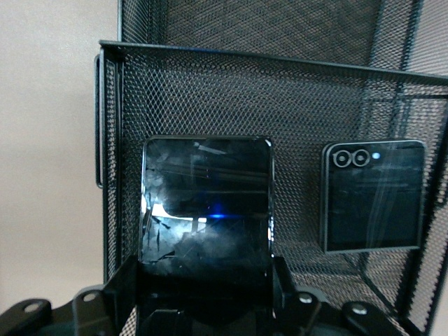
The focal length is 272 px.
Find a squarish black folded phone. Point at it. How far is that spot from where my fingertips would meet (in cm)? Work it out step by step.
Where the fingertips would meet: at (208, 267), depth ≈ 16.4 cm
Squarish black folded phone: at (373, 196), depth ≈ 19.3 cm
Ahead = object depth − fingertip depth = 19.3 − 16.4 = 2.9 cm
Right of the fingertips ≈ 11.7 cm
Down from the fingertips ≈ -4.0 cm
Total distance = √(ahead² + right² + down²) = √(2.9² + 11.7² + (-4.0)²) = 12.7 cm
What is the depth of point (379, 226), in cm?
19.8
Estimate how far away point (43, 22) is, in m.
0.29
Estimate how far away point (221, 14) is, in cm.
29.2
